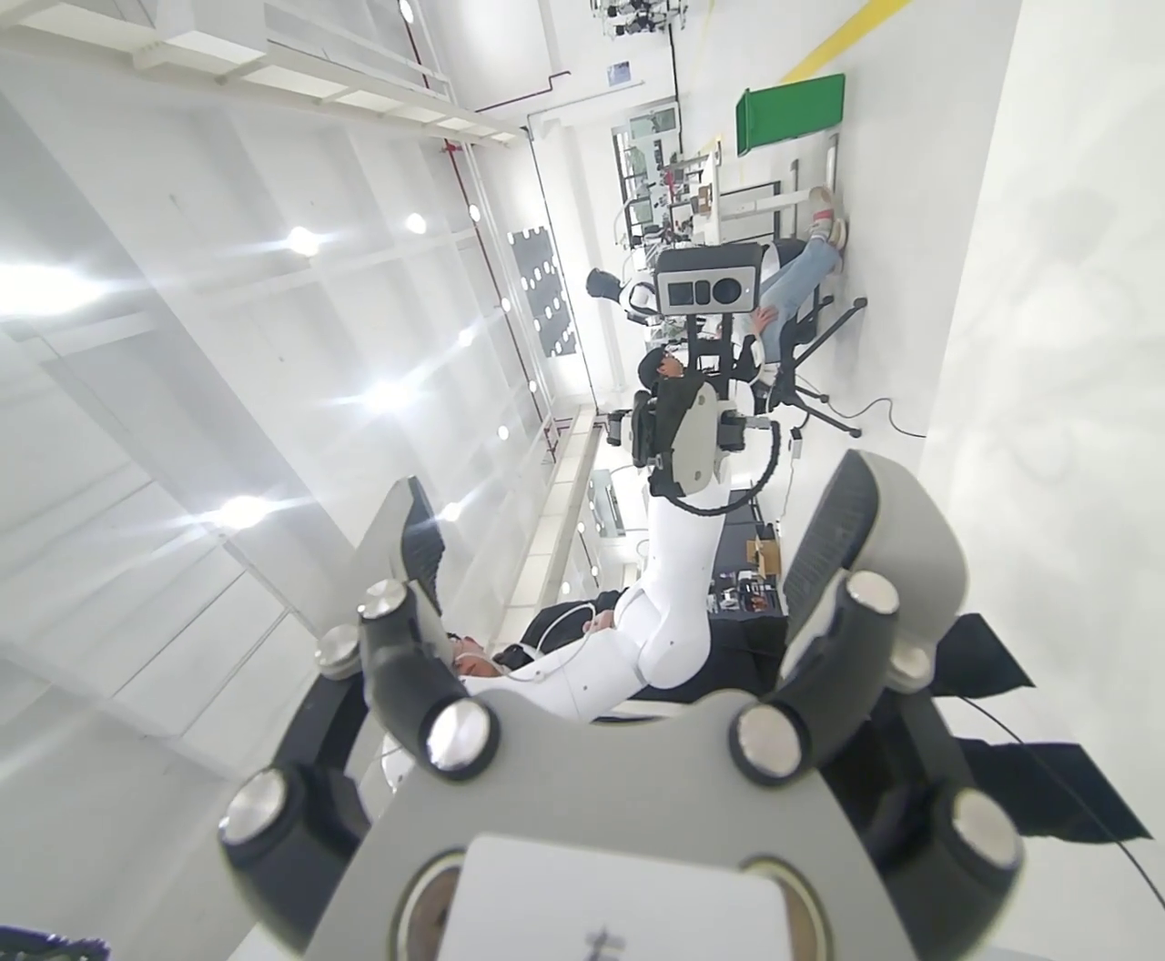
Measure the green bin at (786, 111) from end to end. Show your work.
Real size ≈ 50.3 cm
Opposite edges: (735, 124), (843, 105)
Size in pixels = √((843 - 735)² + (124 - 105)²) = 110 px
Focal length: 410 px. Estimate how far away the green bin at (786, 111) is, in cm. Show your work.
Depth = focal length × real size / size in pixels = 410 × 50.3 / 110 = 187.5 cm
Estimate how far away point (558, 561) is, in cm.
599.0
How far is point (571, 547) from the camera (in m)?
6.30
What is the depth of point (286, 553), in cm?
363.5
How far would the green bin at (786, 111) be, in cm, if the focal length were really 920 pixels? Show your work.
Depth = focal length × real size / size in pixels = 920 × 50.3 / 110 = 420.7 cm
